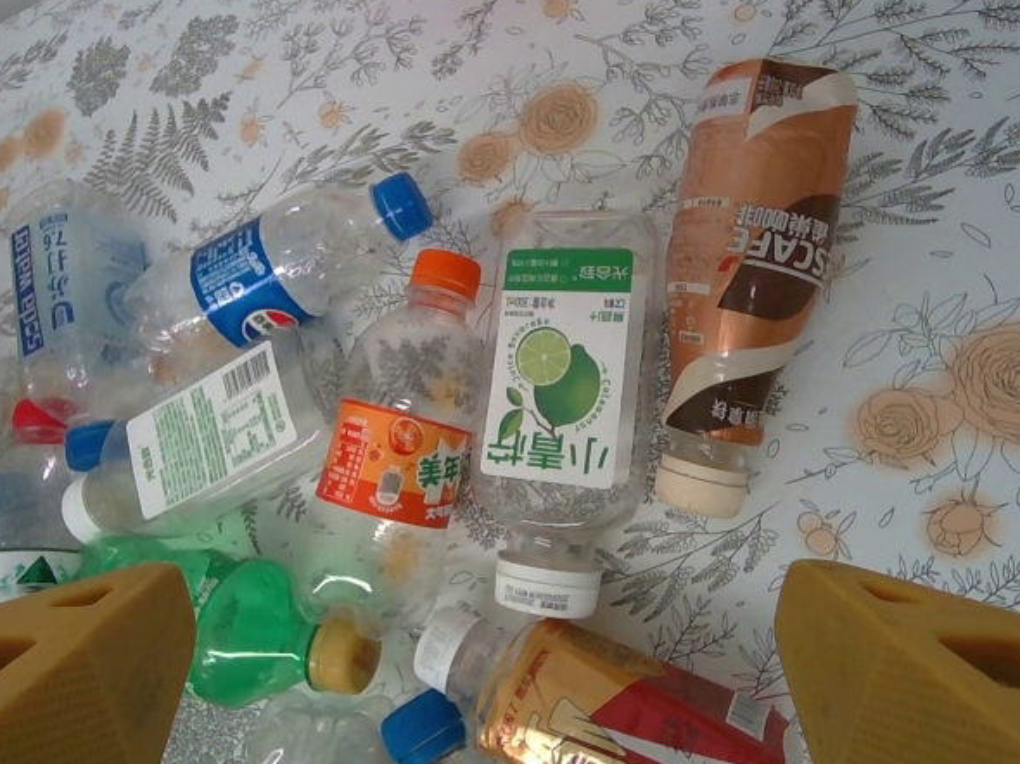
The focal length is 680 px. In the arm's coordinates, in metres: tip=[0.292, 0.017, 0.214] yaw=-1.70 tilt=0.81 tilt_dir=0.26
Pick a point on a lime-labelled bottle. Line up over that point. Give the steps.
Lime-labelled bottle: at (564, 403)
Where the gripper would land: (673, 557)
Error right in the image ≈ -0.031 m
Error up in the image ≈ 0.058 m
Image right, in the arm's axes = (cos(yaw), sin(yaw)) = (cos(-1.70), sin(-1.70)) = (-0.129, -0.992)
Image up, in the arm's axes = (-sin(yaw), cos(yaw)) = (0.992, -0.129)
Move = error right × image right + error up × image up = -0.031 × (-0.129, -0.992) + 0.058 × (0.992, -0.129) = (0.062, 0.023) m
Goal = tip + move = (0.292, 0.017) + (0.062, 0.023) = (0.354, 0.040) m
Distance to move = √(0.062² + 0.023²) = 0.066 m
Lined up before the move (within 0.02 m)? 0.066 ≥ 0.02, so no
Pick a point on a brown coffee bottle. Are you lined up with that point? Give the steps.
Brown coffee bottle: at (747, 265)
Where the gripper would land: (673, 557)
Error right in the image ≈ 0.040 m
Error up in the image ≈ 0.097 m
Image right, in the arm's axes = (cos(yaw), sin(yaw)) = (cos(-1.70), sin(-1.70)) = (-0.129, -0.992)
Image up, in the arm's axes = (-sin(yaw), cos(yaw)) = (0.992, -0.129)
Move = error right × image right + error up × image up = 0.040 × (-0.129, -0.992) + 0.097 × (0.992, -0.129) = (0.091, -0.052) m
Goal = tip + move = (0.292, 0.017) + (0.091, -0.052) = (0.383, -0.035) m
Distance to move = √(0.091² + (-0.052)²) = 0.105 m
Lined up (within 0.02 m)? 0.105 ≥ 0.02, so no
